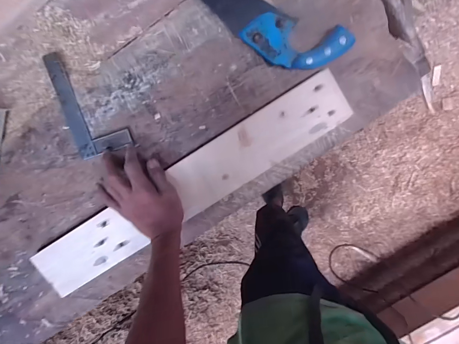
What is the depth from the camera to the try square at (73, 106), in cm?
50.5
